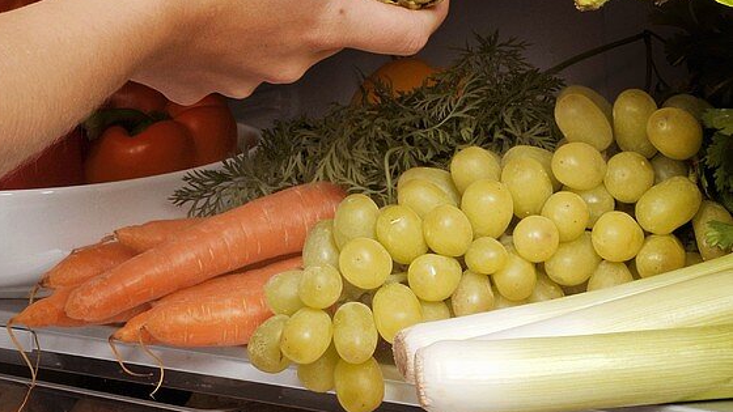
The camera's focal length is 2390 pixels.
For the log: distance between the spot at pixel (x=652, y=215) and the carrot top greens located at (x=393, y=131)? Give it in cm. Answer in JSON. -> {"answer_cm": 15.7}
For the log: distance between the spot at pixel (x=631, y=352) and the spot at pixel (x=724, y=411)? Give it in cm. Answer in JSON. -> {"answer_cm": 6.1}
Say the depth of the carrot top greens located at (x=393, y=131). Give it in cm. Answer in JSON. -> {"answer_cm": 120.9}
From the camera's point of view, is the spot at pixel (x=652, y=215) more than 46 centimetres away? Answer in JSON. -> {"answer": true}
